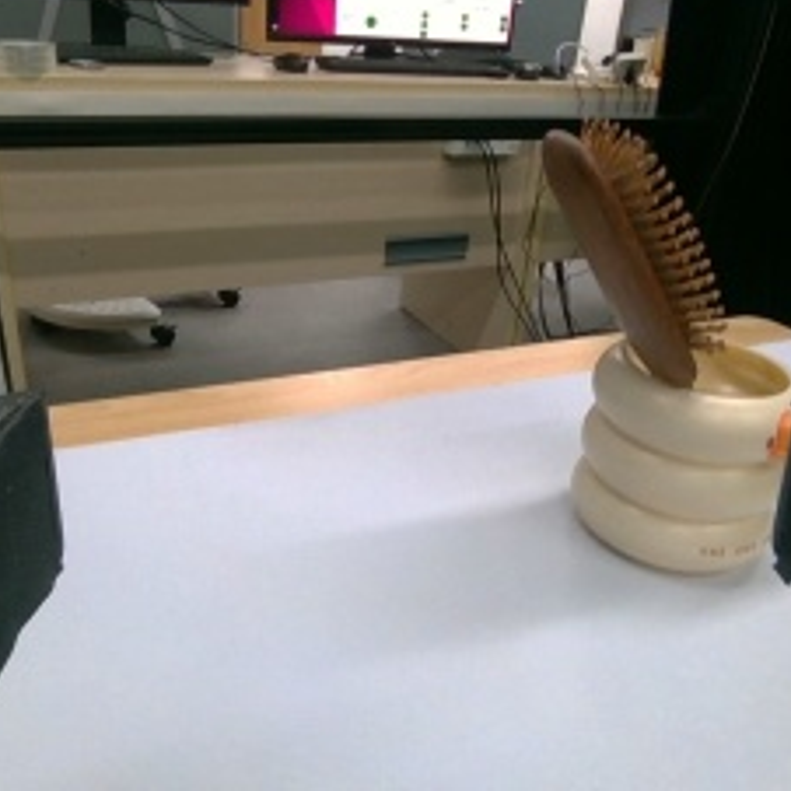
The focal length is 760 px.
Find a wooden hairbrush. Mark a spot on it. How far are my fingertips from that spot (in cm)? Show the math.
Where the fingertips would meet: pixel (398, 421), depth ≈ 11.4 cm
Wooden hairbrush: pixel (624, 211), depth ≈ 31.6 cm
Ahead = object depth - fingertip depth = 31.6 - 11.4 = 20.2 cm
Right of the fingertips ≈ 11.2 cm
Down from the fingertips ≈ -7.4 cm
Distance = √(ahead² + right² + down²) = √(20.2² + 11.2² + (-7.4)²) = 24.3 cm
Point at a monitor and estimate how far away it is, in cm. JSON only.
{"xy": [386, 1], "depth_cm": 175.9}
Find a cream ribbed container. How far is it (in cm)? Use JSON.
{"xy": [680, 467], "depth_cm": 36.1}
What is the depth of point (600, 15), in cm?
461.4
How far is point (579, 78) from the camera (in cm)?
174.3
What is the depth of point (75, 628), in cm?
33.4
